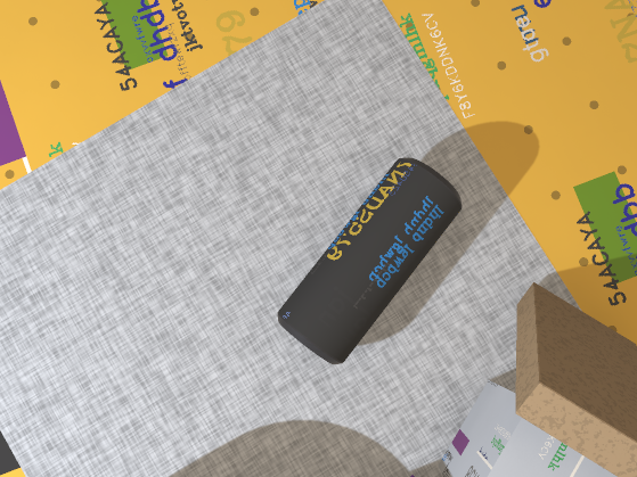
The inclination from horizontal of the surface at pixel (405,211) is 1 degree.
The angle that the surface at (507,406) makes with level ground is 90 degrees.
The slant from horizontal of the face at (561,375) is 63 degrees.
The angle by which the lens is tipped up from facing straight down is 9 degrees.
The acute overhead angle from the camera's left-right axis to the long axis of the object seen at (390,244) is 52 degrees.
